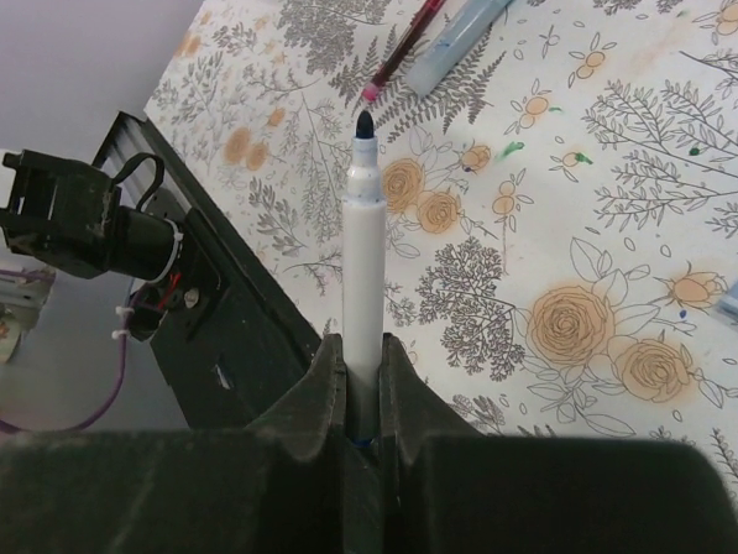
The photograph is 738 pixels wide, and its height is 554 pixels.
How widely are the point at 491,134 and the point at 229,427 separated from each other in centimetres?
28.1

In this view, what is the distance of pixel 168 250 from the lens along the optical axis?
1.506ft

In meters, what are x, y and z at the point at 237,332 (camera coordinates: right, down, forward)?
(-0.108, 0.045, 0.399)

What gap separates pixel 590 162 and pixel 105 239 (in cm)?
36.7

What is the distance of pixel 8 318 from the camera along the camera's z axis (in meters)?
0.712

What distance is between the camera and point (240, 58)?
1.685 feet

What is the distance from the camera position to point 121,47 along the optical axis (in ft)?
2.071

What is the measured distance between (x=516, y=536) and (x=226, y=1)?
66.4 centimetres

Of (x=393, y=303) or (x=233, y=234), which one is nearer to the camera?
(x=393, y=303)

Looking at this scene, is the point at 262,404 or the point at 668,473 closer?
the point at 668,473

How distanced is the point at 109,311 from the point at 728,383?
0.575 meters

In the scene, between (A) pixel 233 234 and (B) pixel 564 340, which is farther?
(A) pixel 233 234

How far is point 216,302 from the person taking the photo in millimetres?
426

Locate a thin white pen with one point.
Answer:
[361, 242]

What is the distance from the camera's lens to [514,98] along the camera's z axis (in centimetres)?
28.8

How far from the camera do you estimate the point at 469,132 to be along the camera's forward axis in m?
0.302

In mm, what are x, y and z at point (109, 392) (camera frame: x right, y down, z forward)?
(-273, 121, 505)

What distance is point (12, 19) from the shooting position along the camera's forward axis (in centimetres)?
55.8
